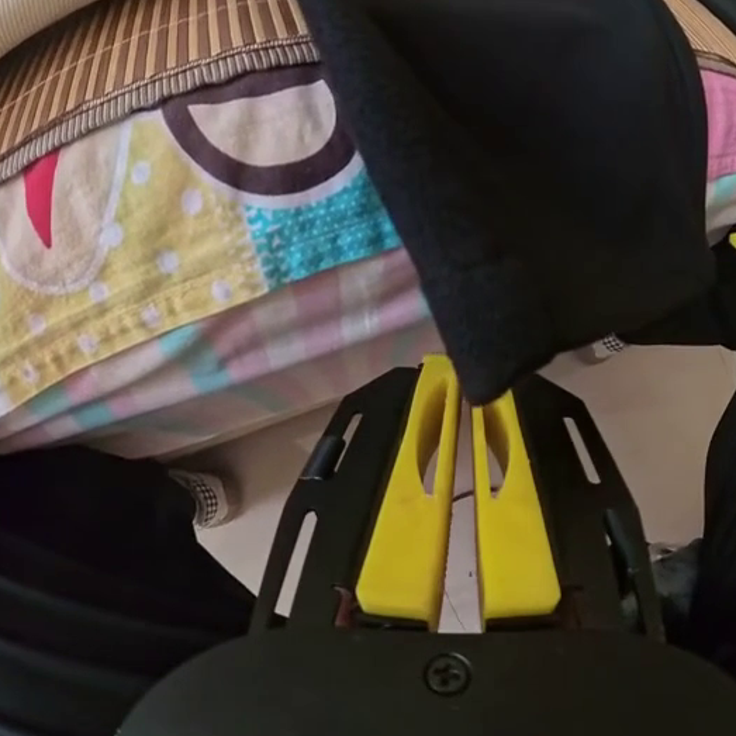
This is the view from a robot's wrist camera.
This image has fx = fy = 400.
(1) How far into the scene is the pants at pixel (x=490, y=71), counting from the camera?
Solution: 0.137 meters
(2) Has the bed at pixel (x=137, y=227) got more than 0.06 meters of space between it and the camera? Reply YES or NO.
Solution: YES
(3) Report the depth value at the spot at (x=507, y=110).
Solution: 0.141 meters
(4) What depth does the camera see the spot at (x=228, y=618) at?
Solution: 0.208 meters
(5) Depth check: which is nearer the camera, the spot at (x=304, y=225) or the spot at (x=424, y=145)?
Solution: the spot at (x=424, y=145)
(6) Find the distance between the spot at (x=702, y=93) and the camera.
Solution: 0.146 meters
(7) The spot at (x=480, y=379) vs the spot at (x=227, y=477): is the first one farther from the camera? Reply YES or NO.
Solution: NO
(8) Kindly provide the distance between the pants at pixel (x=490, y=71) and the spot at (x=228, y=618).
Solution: 0.315 meters
